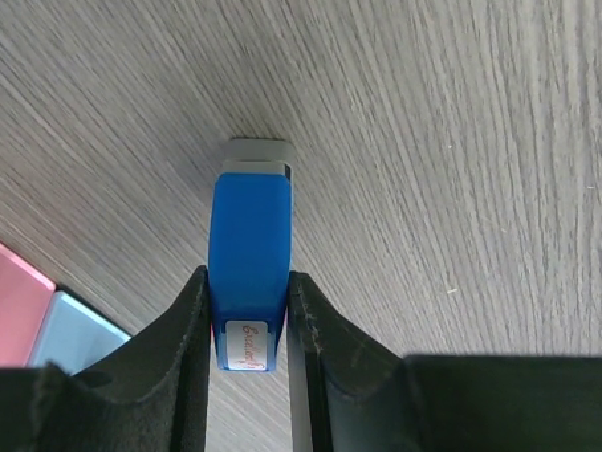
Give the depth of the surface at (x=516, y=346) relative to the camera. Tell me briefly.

The camera is separated from the surface at (x=516, y=346) by 25.6 cm.

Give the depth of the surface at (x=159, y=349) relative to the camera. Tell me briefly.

The camera is separated from the surface at (x=159, y=349) by 8.6 cm.

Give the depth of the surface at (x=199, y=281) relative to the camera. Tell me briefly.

The camera is separated from the surface at (x=199, y=281) by 12.9 cm.

